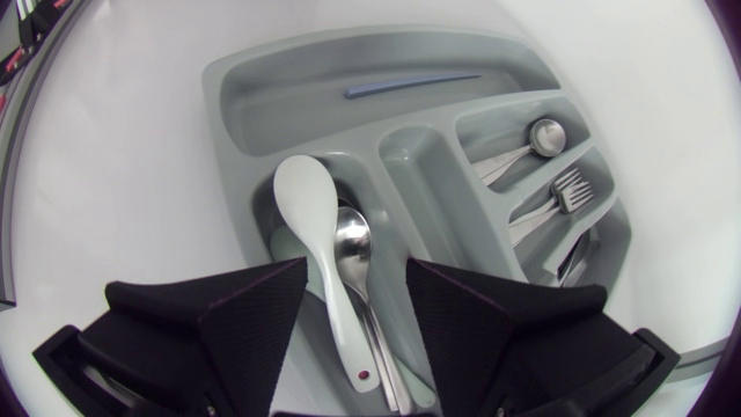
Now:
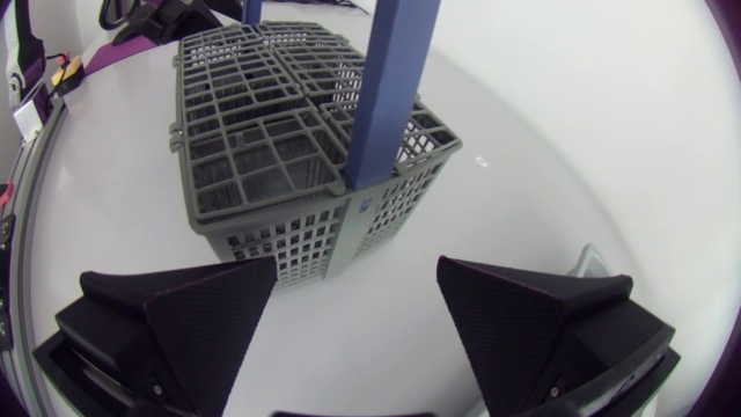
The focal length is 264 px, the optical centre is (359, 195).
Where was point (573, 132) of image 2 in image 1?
[548, 21]
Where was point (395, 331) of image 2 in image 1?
[324, 18]
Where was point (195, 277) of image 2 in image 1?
on the gripper
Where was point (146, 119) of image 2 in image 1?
out of view
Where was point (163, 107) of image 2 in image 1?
out of view
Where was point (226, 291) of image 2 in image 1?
on the gripper
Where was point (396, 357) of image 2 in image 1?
[318, 27]
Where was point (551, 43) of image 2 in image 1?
out of view
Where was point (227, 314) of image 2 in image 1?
on the gripper
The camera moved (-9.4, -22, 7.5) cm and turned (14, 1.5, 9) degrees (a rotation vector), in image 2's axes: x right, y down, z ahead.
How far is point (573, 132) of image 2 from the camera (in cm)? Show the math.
Match in image 1: (548, 21)
Lens distortion: too large to triangulate
Depth: about 41.2 cm
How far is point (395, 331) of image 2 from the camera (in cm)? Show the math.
Match in image 1: (324, 18)
Lens distortion: too large to triangulate
Depth: about 18.5 cm
